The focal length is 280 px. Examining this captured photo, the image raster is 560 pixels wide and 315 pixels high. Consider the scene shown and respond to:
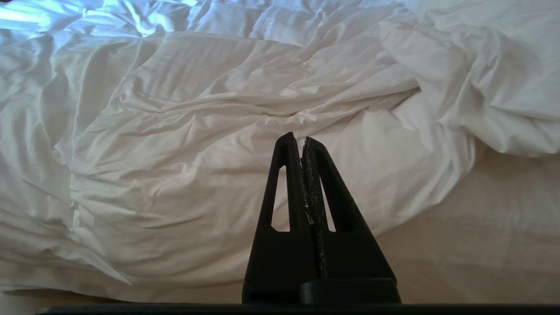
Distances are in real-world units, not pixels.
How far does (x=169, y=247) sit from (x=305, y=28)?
0.560 meters

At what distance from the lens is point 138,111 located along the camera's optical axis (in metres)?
0.396

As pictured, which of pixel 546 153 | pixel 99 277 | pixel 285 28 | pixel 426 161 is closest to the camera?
pixel 546 153

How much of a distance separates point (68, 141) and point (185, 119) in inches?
6.09

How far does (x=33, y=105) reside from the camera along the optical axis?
39.9 centimetres

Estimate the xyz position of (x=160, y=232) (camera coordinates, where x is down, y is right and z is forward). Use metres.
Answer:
(0.077, -0.128, 0.307)

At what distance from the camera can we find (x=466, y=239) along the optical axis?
1.093ft

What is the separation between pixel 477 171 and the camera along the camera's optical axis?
337 mm

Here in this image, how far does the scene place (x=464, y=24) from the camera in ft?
1.279

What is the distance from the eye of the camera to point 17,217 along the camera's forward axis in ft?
1.107

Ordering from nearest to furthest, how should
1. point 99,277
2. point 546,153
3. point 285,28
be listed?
1. point 546,153
2. point 99,277
3. point 285,28

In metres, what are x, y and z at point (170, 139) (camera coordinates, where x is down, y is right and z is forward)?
(-0.026, -0.134, 0.350)

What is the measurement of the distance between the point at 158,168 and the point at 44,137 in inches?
7.02

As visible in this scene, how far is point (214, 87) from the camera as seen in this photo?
44.8 cm

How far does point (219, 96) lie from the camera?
0.394m

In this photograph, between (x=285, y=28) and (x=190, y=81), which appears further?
(x=285, y=28)

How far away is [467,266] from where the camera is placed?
347 mm

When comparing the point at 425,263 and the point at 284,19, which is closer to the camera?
the point at 425,263

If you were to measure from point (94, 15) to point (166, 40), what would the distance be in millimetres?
330

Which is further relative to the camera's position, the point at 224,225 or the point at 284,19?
the point at 284,19

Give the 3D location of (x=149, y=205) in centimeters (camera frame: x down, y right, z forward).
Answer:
(4.8, -13.9, 30.5)

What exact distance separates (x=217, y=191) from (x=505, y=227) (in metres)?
0.328

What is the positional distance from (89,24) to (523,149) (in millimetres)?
854
